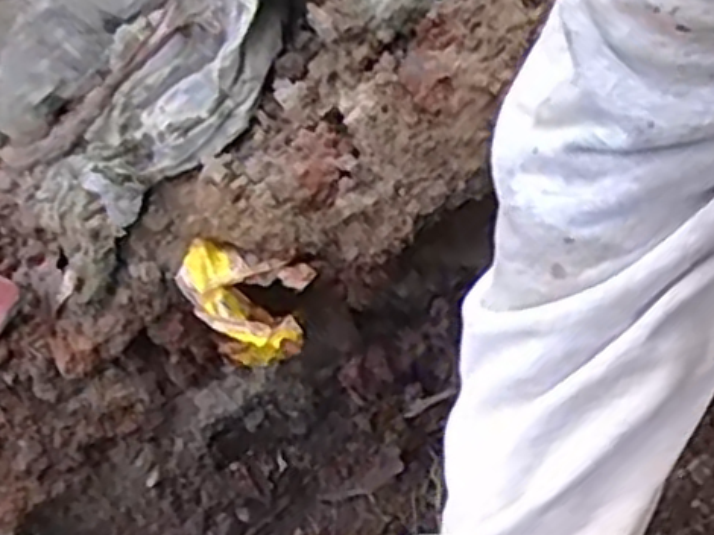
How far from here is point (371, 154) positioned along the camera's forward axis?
1.507ft

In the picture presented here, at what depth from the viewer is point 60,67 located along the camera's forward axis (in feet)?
2.092

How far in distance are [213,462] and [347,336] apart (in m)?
0.122

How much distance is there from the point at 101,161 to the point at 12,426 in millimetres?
178

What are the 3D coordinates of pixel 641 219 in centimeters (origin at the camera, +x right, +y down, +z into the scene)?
(9.3, -1.5, 32.0)

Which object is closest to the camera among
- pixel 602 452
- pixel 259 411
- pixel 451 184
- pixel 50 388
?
pixel 602 452

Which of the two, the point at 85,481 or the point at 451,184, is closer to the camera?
the point at 451,184

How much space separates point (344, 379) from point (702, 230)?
351 mm

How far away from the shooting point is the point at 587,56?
30.6 cm

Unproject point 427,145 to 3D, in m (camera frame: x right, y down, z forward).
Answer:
(0.033, -0.056, 0.454)

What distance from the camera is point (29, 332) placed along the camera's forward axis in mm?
567

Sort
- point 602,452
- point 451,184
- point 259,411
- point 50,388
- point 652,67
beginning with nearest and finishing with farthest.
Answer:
point 652,67 → point 602,452 → point 451,184 → point 50,388 → point 259,411

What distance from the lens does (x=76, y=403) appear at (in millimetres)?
570

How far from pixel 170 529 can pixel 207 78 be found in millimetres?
305

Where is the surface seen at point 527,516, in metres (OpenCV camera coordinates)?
(0.061, 0.089, 0.340)

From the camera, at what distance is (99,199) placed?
0.504 metres

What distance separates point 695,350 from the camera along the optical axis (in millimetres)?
332

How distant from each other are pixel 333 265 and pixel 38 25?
10.76 inches

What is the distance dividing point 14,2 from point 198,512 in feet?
2.207

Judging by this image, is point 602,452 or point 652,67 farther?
point 602,452

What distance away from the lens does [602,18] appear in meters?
0.310

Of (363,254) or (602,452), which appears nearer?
(602,452)

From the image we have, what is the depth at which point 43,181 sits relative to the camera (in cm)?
54.6
